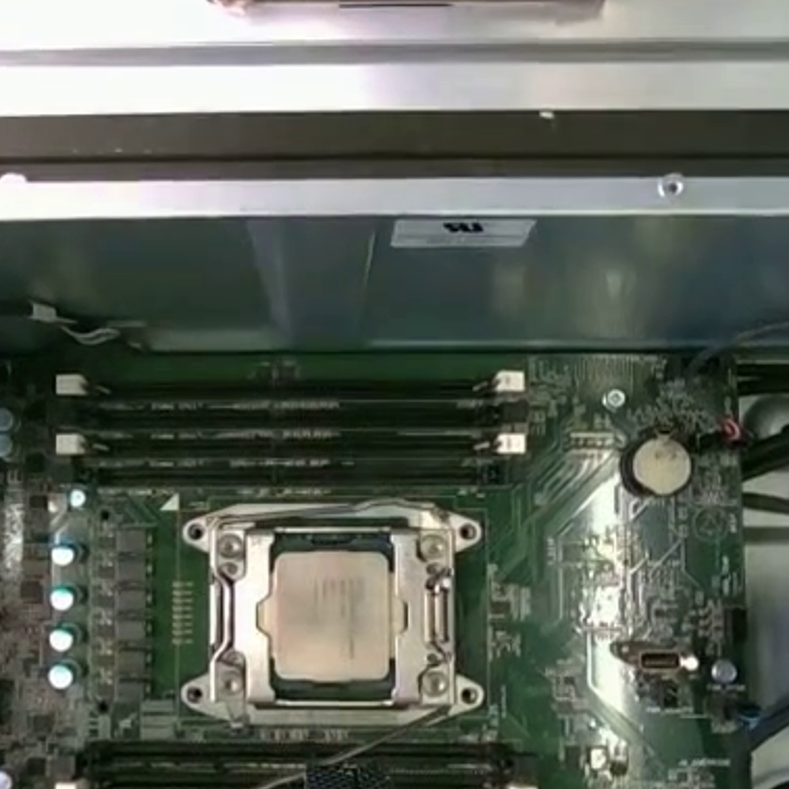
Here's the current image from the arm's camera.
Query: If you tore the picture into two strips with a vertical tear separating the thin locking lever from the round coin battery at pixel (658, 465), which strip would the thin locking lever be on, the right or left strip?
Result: Left
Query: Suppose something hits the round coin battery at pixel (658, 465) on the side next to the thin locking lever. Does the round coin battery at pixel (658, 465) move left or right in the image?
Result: Right
